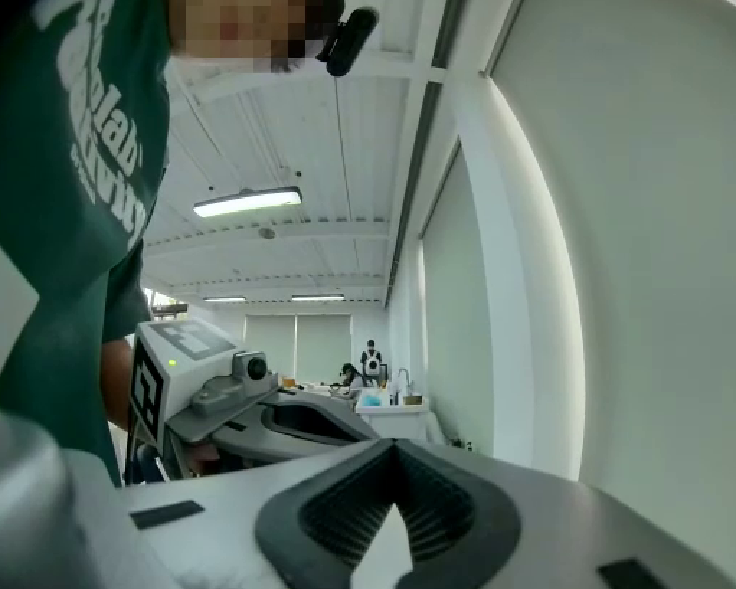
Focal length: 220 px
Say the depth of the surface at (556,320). Somewhere near 411 mm.
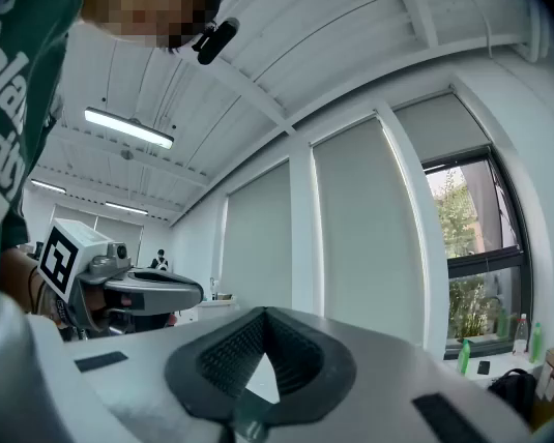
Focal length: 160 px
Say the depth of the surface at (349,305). Somewhere near 1037 mm.
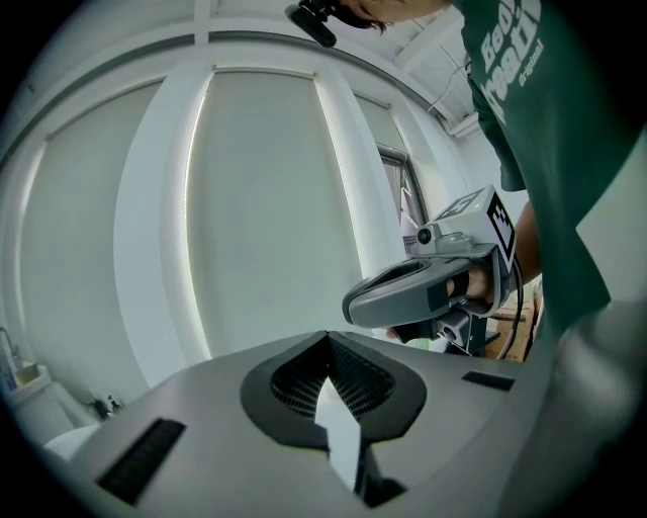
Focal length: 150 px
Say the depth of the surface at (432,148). Somewhere near 944 mm.
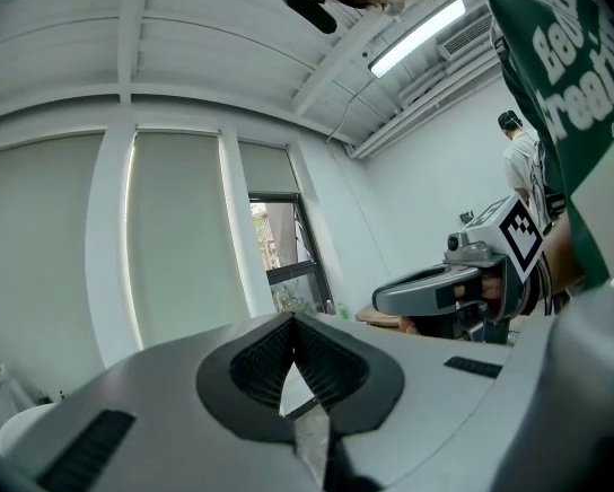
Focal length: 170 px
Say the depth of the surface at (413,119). Somewhere near 1663 mm.
